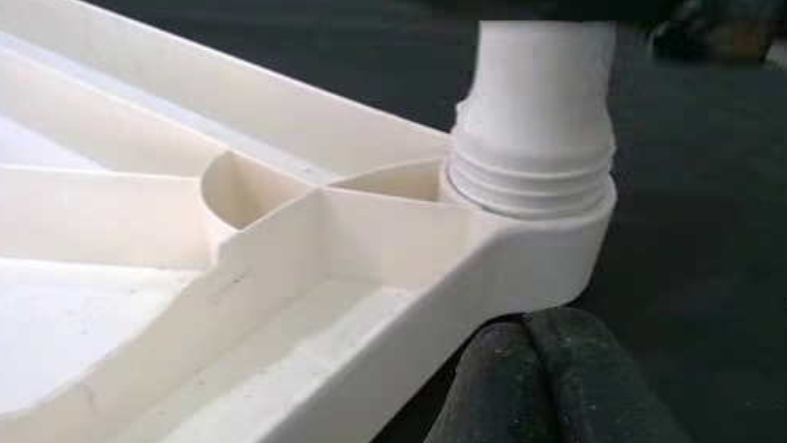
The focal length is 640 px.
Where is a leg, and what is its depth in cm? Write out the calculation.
Position in the image: (533, 178)
Edges: (456, 120), (610, 120)
Size in the image = 610 - 456 = 154 px
True size ≈ 4.6 cm
Depth = focal length × true size / size in the image = 640 × 4.6 / 154 = 19.1 cm
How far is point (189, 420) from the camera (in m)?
0.17
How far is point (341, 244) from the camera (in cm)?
20.6
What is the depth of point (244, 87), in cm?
26.2
